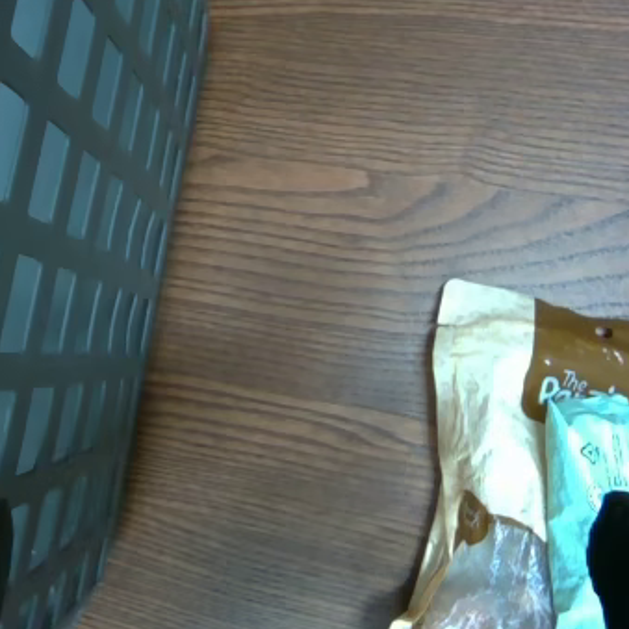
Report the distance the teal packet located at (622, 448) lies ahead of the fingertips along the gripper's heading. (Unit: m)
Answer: 0.125
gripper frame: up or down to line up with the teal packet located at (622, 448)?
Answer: down
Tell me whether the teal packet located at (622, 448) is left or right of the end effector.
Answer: right
